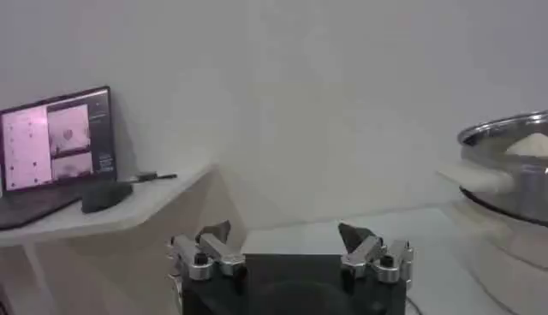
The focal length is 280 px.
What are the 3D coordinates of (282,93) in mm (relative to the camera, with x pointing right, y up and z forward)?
(24, 156, 685)

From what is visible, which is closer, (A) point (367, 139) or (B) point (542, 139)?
(B) point (542, 139)

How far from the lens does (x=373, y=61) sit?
63.5 cm

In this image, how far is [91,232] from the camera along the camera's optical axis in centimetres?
42.6

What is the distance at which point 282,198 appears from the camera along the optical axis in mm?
744

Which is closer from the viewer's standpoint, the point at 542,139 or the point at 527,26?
the point at 542,139

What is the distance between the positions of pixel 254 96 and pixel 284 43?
14.2 cm

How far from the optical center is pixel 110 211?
47.4 cm

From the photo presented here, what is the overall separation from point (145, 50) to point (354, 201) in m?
0.660

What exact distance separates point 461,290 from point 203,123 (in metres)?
0.630

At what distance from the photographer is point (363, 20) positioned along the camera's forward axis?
2.038ft

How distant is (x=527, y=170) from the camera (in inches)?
11.39

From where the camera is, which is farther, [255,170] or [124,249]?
[124,249]

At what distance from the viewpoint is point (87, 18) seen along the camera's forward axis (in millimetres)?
726

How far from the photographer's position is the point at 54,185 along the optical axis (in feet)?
2.443

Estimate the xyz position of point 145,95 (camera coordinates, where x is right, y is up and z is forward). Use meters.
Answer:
(-0.336, 0.166, 0.745)

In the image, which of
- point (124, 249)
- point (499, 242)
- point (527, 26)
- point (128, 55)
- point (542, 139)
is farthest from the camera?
point (124, 249)

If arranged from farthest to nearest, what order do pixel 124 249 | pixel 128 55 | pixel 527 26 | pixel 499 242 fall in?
pixel 124 249 → pixel 128 55 → pixel 527 26 → pixel 499 242

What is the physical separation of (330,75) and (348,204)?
1.051 ft

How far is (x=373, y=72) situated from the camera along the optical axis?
640mm

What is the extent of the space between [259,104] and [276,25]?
185 mm

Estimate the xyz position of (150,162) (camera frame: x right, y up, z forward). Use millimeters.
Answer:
(-339, -12, 783)

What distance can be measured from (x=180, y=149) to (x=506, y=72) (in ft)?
2.550
